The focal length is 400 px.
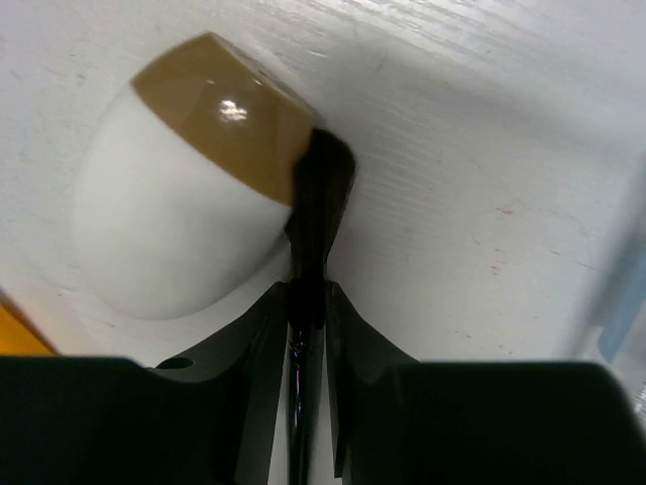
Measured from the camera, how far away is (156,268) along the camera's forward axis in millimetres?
125

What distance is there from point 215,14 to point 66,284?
0.384ft

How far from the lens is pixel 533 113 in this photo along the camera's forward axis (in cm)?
11.6

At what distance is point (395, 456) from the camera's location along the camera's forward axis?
29mm

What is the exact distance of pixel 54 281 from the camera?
0.510 ft

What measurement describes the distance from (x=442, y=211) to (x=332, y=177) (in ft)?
0.130

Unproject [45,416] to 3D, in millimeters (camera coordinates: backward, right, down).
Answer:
(-31, -22, 13)

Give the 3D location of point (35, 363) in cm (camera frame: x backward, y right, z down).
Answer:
(-3.4, -2.5, 1.0)

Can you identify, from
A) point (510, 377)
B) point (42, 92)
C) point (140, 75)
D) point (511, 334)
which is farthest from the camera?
point (511, 334)

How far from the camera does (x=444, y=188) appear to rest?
0.420ft

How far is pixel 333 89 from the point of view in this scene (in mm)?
117

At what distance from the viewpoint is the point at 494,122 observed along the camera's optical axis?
0.118 meters

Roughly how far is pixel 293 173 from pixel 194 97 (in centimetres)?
3.2

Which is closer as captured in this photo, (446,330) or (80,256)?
(80,256)

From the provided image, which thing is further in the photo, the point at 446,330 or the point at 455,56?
the point at 446,330

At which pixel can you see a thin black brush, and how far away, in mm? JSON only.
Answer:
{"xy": [308, 218], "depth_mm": 124}

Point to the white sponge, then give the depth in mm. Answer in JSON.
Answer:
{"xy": [172, 233], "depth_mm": 117}

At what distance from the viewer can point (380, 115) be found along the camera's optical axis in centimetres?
11.9

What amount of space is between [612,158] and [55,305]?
0.210 meters
